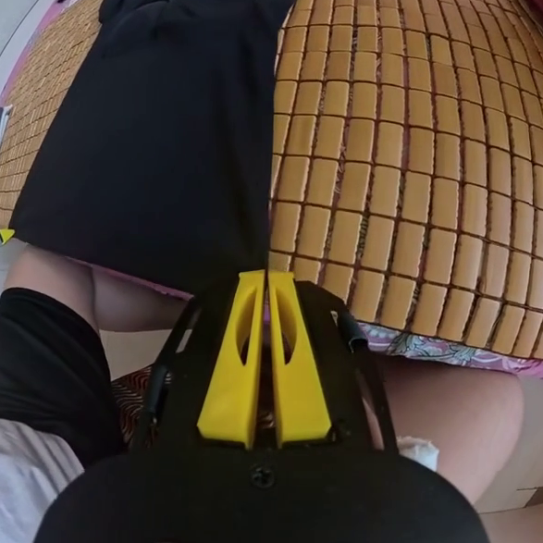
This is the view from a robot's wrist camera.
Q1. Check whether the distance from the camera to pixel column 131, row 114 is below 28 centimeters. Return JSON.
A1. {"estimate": false}

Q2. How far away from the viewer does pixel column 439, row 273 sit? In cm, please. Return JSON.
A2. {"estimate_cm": 25.2}

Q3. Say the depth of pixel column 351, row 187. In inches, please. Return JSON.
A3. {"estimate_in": 11.0}

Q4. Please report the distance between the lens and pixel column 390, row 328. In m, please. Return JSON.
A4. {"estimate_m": 0.272}

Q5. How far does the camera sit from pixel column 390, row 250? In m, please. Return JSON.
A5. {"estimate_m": 0.268}

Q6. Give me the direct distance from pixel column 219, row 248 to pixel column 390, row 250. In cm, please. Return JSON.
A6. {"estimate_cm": 20.8}

